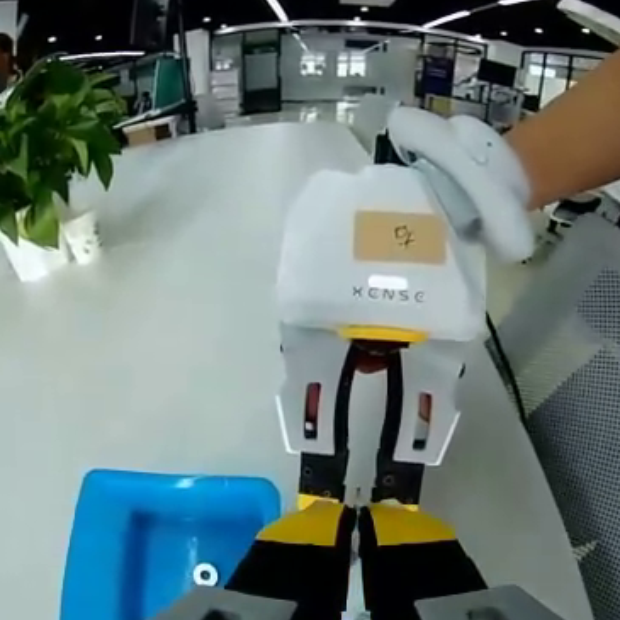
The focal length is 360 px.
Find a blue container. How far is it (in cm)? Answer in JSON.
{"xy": [145, 529], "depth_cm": 18.3}
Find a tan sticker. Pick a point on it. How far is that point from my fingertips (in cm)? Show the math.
Where the fingertips would meet: at (364, 512), depth: about 11.6 cm
Tan sticker: at (386, 235), depth: about 9.5 cm
Ahead = object depth - fingertip depth = 9.5 - 11.6 = -2.1 cm
Right of the fingertips: about 0.5 cm
Down from the fingertips: about -8.8 cm
Straight-line distance = sqrt(ahead^2 + right^2 + down^2) = sqrt((-2.1)^2 + 0.5^2 + (-8.8)^2) = 9.1 cm
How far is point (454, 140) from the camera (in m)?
0.090
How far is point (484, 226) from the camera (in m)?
0.100
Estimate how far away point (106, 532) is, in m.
0.156
